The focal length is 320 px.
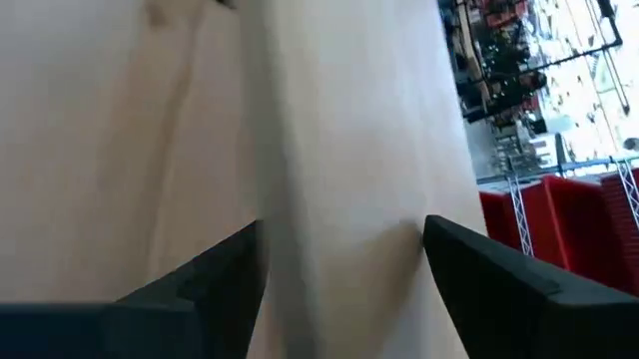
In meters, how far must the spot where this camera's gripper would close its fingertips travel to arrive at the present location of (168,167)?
0.138

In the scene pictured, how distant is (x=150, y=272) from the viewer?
0.581ft

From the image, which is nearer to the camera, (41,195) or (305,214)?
(305,214)

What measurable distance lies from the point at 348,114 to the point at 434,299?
0.068m

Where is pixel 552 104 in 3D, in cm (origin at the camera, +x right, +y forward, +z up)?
(214.5, 294.8, 69.1)

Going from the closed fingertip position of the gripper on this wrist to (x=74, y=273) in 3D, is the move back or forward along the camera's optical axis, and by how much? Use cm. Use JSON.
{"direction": "forward", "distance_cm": 4.0}

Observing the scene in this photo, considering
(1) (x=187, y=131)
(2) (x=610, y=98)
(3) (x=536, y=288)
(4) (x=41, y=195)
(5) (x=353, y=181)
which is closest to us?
(3) (x=536, y=288)

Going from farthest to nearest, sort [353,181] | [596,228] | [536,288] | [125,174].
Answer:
[596,228] > [125,174] > [353,181] > [536,288]

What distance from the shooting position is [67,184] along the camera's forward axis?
0.503 ft

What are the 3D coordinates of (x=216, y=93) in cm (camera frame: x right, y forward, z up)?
(-7.6, 24.0, 6.4)

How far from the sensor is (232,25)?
0.878 ft

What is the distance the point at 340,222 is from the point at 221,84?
19.7 centimetres

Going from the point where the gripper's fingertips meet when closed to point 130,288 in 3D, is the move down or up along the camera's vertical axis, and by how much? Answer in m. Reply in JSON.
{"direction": "down", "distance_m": 0.038}

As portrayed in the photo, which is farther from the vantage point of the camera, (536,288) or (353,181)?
(353,181)

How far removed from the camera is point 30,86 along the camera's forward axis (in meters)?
0.149

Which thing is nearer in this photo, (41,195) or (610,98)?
(41,195)

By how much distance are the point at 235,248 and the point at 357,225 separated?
3.4cm

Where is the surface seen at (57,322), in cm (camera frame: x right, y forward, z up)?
(-2.7, 3.4, -1.5)

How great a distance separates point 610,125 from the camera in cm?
271.2

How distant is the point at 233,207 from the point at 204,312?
0.593 feet

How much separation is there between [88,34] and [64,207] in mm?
95

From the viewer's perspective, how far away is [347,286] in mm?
84

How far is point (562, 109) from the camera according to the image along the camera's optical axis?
2.903 meters

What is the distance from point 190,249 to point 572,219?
1.583 m

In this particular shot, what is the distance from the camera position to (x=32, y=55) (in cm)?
15.1

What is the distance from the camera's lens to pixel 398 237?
0.336ft

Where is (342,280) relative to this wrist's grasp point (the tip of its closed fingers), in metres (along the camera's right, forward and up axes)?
(-0.004, -0.026, -0.008)
